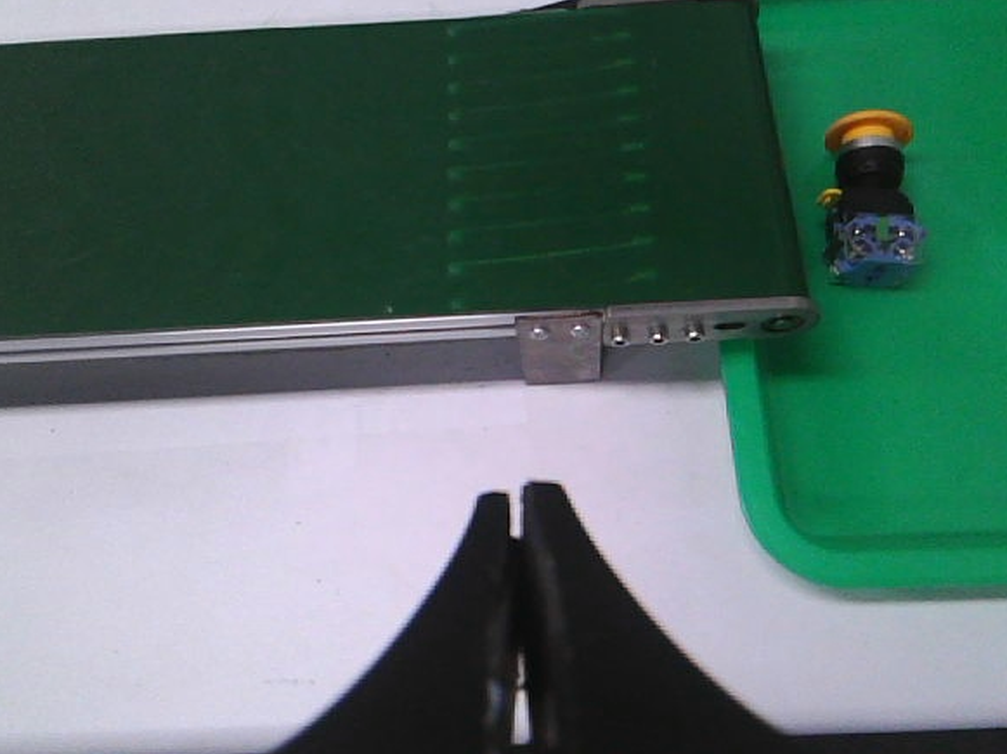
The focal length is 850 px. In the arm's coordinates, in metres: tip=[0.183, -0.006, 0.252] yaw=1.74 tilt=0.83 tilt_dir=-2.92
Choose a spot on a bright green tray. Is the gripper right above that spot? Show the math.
Bright green tray: at (903, 435)
Spot straight below the gripper: (572, 687)
Offset right in the image: about 0.143 m
Offset up in the image: about 0.095 m
Image right, in the arm's axes = (cos(yaw), sin(yaw)) = (cos(1.74), sin(1.74)) = (-0.168, 0.986)
Image up, in the arm's axes = (-sin(yaw), cos(yaw)) = (-0.986, -0.168)
Move = offset right * image right + offset up * image up = 0.143 * (-0.168, 0.986) + 0.095 * (-0.986, -0.168) = (-0.118, 0.125) m
Target = tip + move = (0.183, -0.006) + (-0.118, 0.125) = (0.065, 0.119) m
Distance to move = sqrt((-0.118)^2 + 0.125^2) = 0.172 m
Lined up (within 0.02 m)? 0.172 >= 0.02, so no
